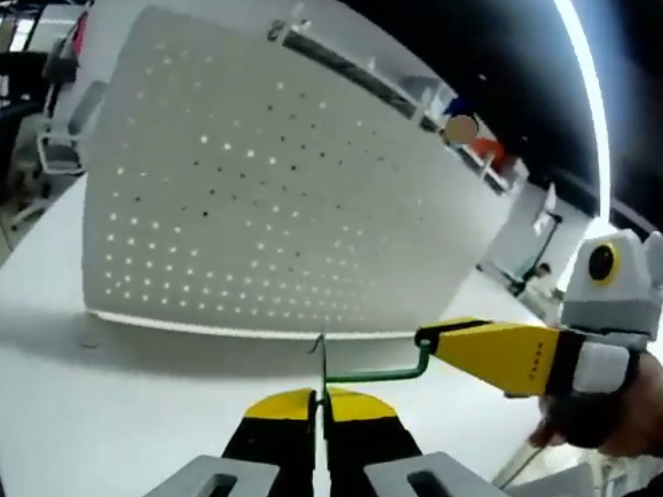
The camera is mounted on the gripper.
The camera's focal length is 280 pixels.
The real-world distance between the perforated mounting plate at [257, 182] and the surface at [521, 246] is approximately 5.5 m.
From the surface at [528, 274] to the surface at [538, 198] it is 3.4 m.
The camera sees the perforated mounting plate at [257, 182] at a depth of 0.3 m.
